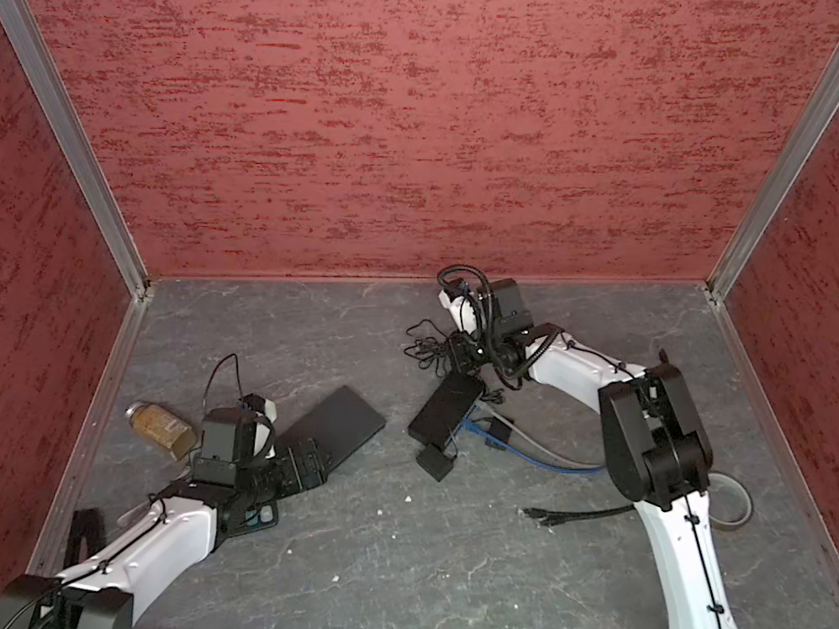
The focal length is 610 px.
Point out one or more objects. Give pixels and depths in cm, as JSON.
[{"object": "black calculator", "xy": [261, 512], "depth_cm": 90.7}, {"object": "glass jar with brown contents", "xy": [170, 433], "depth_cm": 95.7}]
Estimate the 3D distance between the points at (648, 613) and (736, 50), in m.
0.832
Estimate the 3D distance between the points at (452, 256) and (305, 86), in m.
0.438
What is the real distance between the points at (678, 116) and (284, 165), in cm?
66.3
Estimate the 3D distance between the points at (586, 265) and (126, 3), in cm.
91.4
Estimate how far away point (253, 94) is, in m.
0.958
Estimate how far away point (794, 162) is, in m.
1.042
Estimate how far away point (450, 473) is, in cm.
96.4
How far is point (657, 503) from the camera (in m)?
0.635
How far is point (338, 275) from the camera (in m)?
1.271
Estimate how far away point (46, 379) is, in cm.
95.7
